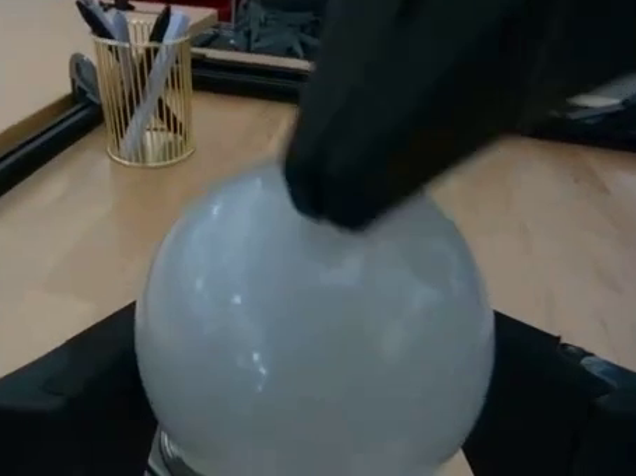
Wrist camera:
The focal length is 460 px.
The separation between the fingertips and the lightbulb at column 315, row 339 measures 4.9 cm.
